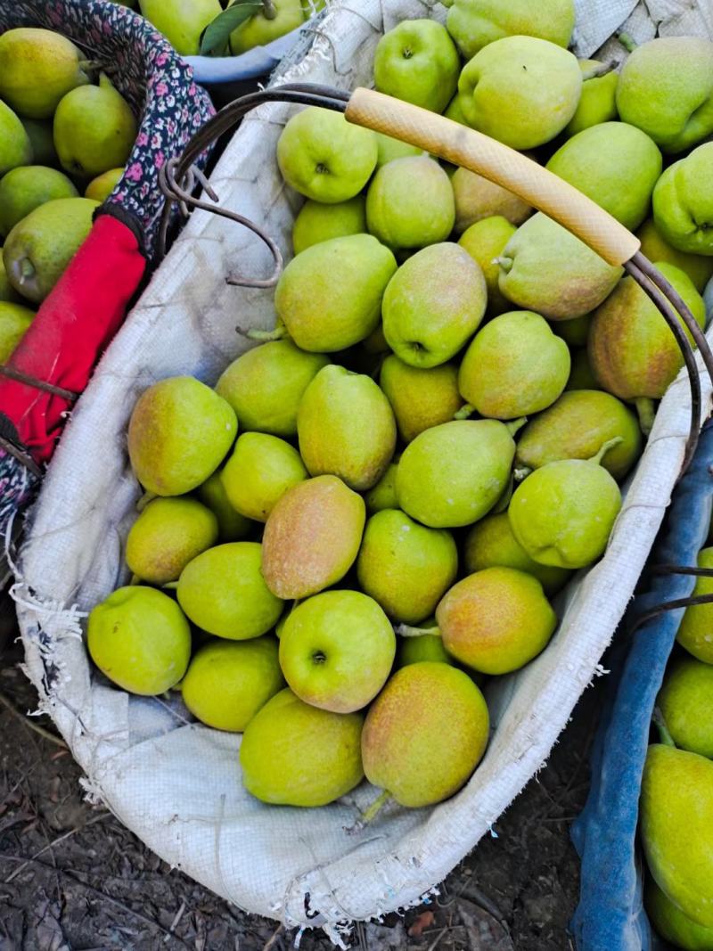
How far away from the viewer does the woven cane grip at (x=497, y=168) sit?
0.513 metres
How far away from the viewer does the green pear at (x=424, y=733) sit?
0.601 metres
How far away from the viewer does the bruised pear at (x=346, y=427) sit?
0.659 metres
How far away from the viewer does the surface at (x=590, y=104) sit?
0.719 metres
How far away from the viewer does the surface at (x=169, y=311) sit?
0.723 metres
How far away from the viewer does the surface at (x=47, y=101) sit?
0.853 metres
